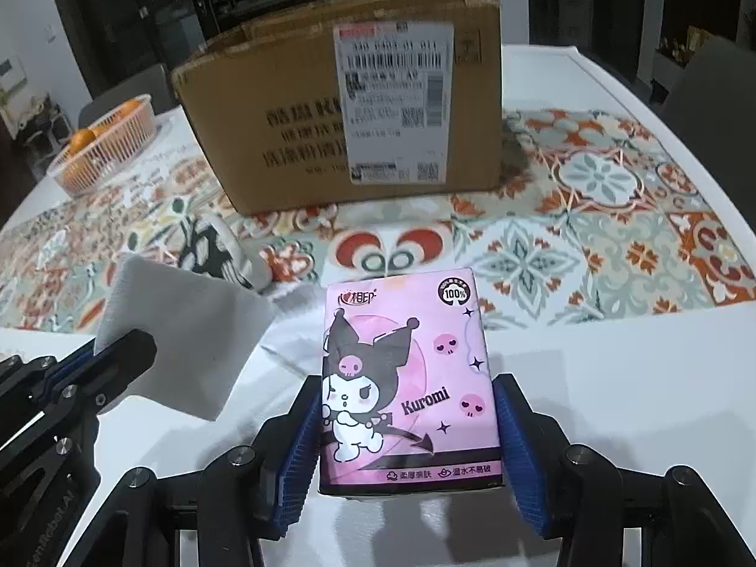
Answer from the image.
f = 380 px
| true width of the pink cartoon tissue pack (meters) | 0.051 |
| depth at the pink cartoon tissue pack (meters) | 0.105 |
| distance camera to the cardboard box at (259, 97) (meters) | 0.223 |
